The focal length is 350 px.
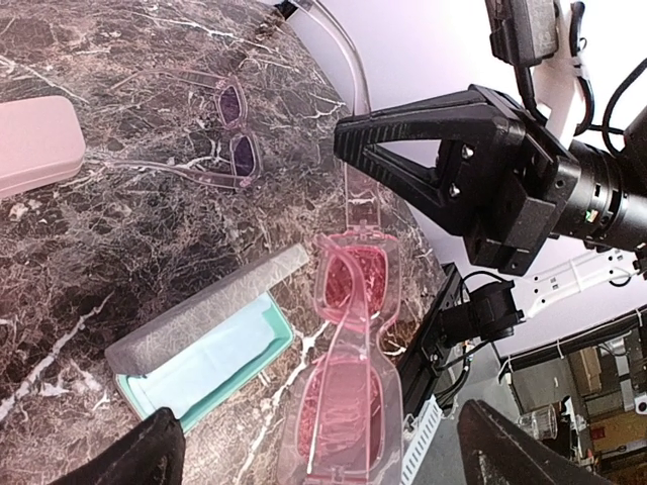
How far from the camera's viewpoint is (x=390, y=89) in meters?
0.689

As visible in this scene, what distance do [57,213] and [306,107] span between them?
17.05 inches

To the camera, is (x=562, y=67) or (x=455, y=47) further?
(x=455, y=47)

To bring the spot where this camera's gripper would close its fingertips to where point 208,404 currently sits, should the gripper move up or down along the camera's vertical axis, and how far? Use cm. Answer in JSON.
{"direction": "down", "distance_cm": 6.7}

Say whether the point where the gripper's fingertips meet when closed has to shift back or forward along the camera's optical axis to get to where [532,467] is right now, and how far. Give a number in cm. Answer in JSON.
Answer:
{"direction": "back", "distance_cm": 3.8}

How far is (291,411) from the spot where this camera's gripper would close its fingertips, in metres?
0.227

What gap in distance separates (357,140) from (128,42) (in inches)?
13.73

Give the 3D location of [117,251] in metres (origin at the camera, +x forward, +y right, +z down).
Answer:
(0.243, -0.155, 0.006)

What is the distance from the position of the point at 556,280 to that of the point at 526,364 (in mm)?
400

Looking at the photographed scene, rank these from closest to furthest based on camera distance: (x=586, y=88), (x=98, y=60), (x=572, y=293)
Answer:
(x=586, y=88) < (x=98, y=60) < (x=572, y=293)

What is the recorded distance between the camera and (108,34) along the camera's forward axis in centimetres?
30.6

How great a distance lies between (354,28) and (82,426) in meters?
0.829

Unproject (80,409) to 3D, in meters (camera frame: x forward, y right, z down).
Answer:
(0.175, -0.155, 0.110)

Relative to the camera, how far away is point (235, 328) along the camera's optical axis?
288 millimetres

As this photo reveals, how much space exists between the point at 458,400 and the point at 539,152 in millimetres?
514

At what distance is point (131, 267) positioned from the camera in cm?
24.7

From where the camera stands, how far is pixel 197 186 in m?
0.326

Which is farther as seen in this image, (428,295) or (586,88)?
(428,295)

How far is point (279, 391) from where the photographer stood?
11.68 inches

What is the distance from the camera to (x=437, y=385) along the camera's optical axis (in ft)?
1.593

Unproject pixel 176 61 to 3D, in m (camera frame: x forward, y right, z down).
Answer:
(0.371, -0.174, -0.229)

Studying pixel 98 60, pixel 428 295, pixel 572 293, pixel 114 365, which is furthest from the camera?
pixel 428 295

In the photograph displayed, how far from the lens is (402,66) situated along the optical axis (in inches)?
25.86

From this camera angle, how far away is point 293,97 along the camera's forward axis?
532mm

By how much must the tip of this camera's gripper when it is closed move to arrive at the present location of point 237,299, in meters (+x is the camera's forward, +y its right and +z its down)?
(0.116, -0.050, -0.020)

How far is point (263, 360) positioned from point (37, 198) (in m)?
0.229

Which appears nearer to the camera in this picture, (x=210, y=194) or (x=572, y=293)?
(x=210, y=194)
